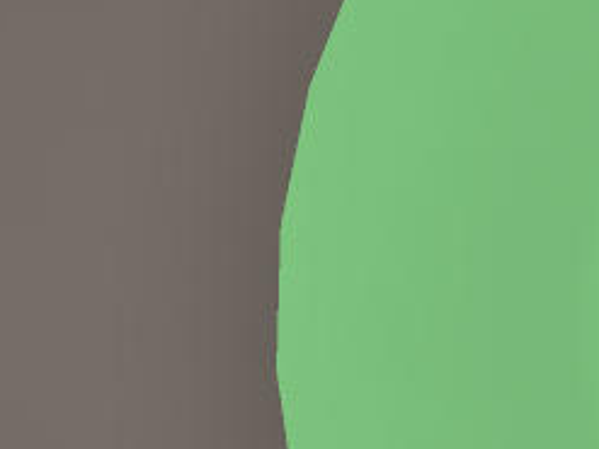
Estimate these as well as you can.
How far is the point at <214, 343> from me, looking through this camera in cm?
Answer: around 16.7 cm
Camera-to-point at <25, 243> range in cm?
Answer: around 16.8 cm
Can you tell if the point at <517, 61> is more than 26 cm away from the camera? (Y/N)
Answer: N
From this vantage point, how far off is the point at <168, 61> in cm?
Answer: around 17.2 cm
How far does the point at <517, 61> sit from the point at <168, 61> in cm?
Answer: around 5.4 cm
